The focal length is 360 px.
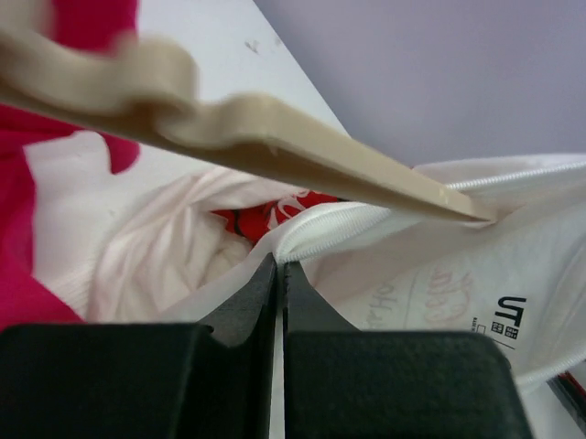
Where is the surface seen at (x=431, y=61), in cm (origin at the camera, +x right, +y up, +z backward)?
(22.5, 27.1, -59.8)

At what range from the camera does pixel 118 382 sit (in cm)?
3.6

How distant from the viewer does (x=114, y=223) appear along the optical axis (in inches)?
13.37

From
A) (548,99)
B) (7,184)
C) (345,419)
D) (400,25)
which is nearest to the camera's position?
(345,419)

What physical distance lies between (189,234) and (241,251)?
2.49 inches

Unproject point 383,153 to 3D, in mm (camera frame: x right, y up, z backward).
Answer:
(167, 137, -706)

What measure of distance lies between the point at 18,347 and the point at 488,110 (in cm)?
67.1

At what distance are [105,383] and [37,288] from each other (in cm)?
25.1

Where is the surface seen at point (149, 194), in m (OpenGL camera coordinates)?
(-0.157, 0.029, -0.375)

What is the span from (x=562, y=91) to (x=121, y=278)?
63.1 centimetres

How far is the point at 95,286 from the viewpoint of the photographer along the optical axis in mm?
304

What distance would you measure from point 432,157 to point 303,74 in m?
0.290

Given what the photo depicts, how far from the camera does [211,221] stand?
1.313 feet

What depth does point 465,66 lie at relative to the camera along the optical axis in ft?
1.882

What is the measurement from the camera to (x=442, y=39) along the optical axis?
57.8cm

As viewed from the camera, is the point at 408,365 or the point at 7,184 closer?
the point at 408,365

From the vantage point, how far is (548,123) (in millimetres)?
542

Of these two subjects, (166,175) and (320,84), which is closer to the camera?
(166,175)

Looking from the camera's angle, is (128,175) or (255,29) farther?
(255,29)

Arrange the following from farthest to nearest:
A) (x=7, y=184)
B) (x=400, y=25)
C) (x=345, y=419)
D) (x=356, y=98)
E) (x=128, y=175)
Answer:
(x=356, y=98) > (x=400, y=25) > (x=128, y=175) > (x=7, y=184) > (x=345, y=419)

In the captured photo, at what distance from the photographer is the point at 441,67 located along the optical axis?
0.593 meters

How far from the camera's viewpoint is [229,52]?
0.568 metres

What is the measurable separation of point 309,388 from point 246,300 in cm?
6.6
